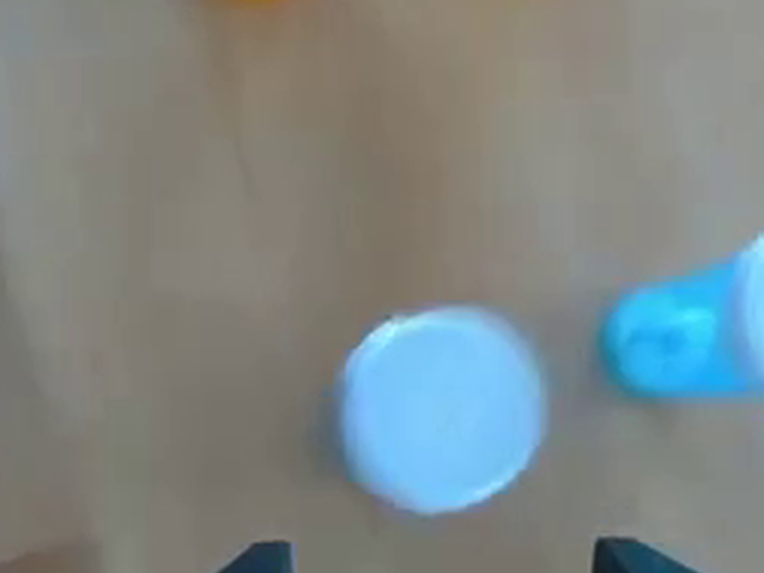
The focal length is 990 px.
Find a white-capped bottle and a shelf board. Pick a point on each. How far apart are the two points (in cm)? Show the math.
White-capped bottle: at (444, 410), depth ≈ 13.3 cm
Shelf board: at (650, 110), depth ≈ 20.2 cm
Offset across the image ≈ 7.8 cm
Depth offset = 20.2 − 13.3 = 6.9 cm
Straight-line distance = √(offset across the image² + depth offset²) = √(7.8² + 6.9²) = 10.4 cm
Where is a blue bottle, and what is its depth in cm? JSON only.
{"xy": [756, 322], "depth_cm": 14.0}
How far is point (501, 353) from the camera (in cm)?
13.5
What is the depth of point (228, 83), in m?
0.189
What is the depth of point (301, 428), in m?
0.190
